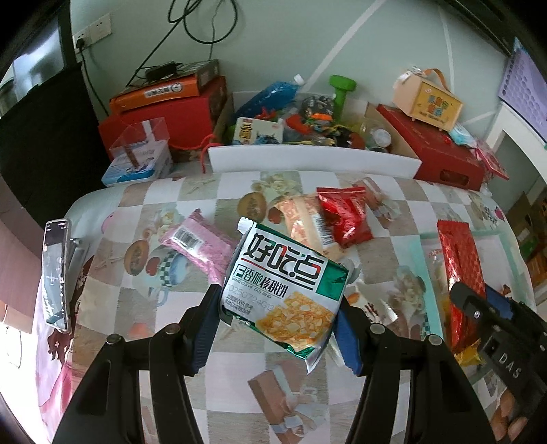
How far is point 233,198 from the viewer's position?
0.289 m

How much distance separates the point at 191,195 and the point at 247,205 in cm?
8.6

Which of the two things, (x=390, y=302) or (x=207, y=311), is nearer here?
(x=207, y=311)

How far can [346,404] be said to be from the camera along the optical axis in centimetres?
15.4

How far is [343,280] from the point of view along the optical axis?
97mm

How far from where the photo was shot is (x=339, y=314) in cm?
9.2

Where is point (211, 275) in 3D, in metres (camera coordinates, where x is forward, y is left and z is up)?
(0.214, 0.065, -0.043)

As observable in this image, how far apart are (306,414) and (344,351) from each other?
14.7 cm

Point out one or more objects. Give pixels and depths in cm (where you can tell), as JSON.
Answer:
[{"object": "red packet", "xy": [345, 213], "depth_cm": 22.8}, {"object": "pink packet", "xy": [196, 244], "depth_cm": 21.5}, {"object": "phone", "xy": [55, 273]}, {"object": "orange packet", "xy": [304, 222], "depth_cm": 23.1}]

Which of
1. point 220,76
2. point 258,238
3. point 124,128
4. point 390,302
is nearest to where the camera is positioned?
point 258,238

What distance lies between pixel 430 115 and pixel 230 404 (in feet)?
2.517

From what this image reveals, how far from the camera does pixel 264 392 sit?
6.48 inches

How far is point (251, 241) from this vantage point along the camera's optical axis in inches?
4.30

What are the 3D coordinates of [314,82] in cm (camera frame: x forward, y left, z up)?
(46.6, -11.8, 42.8)

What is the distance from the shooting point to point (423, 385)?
0.046 metres

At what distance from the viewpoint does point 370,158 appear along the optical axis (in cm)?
33.0

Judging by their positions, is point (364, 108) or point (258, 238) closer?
point (258, 238)

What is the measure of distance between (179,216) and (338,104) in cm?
49.4
